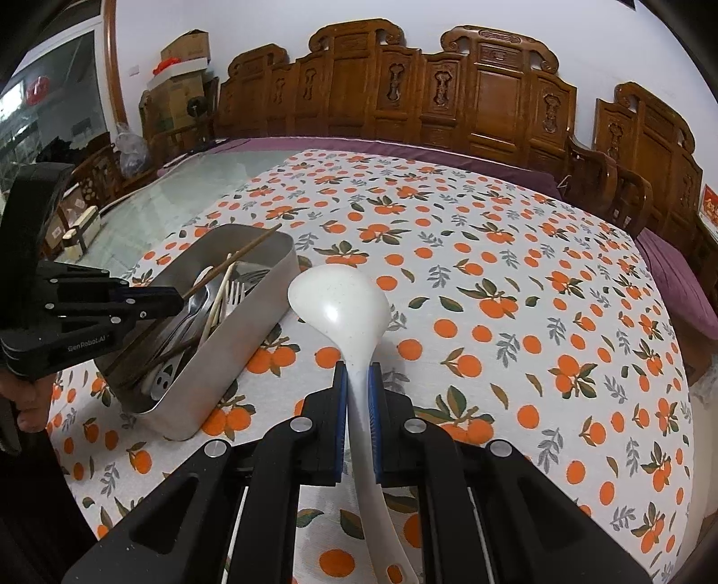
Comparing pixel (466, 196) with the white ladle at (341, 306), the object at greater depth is pixel (466, 196).
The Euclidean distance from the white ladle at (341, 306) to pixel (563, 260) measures 350 mm.
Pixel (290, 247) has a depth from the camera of 255 mm.
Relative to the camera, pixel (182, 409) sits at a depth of 156 mm.
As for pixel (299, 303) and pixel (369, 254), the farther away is pixel (369, 254).
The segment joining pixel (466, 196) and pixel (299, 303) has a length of 407 mm.
